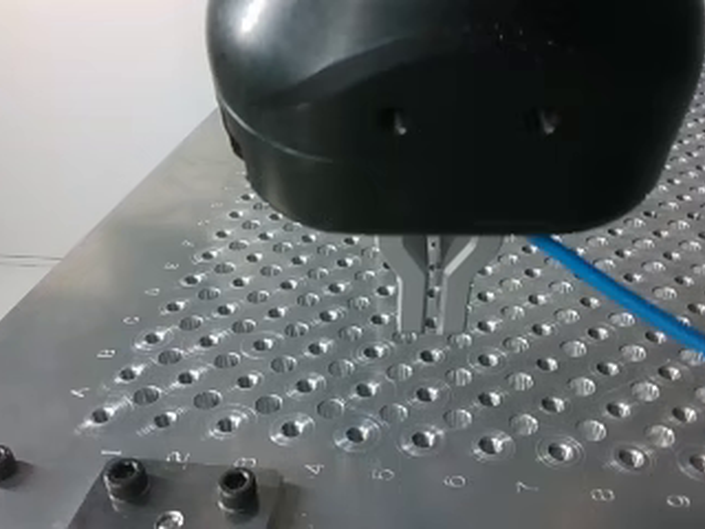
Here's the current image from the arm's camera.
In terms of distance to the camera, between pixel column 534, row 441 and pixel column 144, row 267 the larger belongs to pixel column 144, row 267.
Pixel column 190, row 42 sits 127cm from the camera.
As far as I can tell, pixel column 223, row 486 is 17cm from the camera.
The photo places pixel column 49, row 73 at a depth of 135cm.
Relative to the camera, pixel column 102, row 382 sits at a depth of 23cm.
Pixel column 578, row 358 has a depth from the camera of 23cm.
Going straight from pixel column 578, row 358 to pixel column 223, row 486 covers 13cm.
